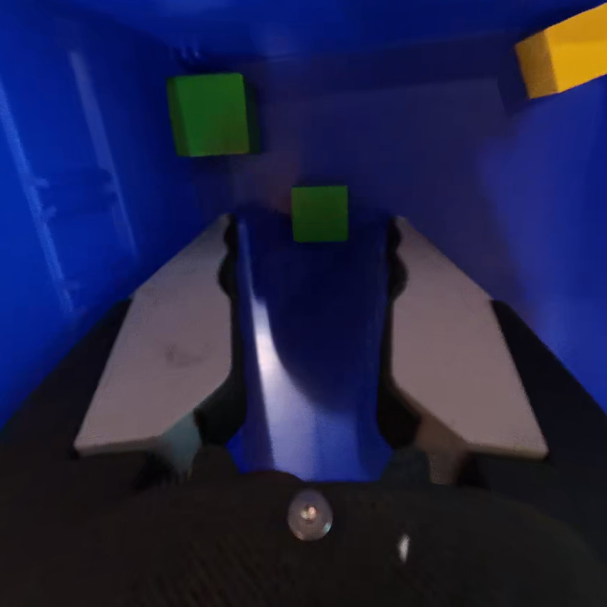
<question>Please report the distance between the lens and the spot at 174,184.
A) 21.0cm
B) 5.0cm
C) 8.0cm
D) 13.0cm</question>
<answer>D</answer>
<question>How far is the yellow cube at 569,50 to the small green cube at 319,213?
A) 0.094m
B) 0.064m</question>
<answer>A</answer>
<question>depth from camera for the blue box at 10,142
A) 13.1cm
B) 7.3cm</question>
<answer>B</answer>
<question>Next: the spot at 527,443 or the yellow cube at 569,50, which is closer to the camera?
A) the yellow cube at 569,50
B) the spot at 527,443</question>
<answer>B</answer>
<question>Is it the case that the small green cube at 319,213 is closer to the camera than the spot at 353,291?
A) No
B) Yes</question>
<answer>B</answer>
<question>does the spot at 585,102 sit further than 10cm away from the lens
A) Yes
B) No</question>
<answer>A</answer>
